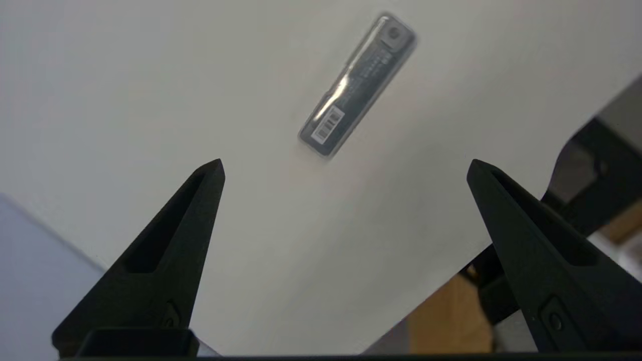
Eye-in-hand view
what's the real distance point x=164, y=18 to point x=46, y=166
25.6 cm
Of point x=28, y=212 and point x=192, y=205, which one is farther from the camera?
point x=28, y=212
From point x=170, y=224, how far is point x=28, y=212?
47.5 cm
